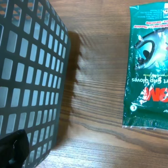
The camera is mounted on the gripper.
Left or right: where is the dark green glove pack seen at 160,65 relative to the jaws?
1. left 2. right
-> 2
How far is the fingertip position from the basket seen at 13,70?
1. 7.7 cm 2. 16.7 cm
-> 2
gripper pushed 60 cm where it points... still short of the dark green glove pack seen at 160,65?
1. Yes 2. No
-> 2
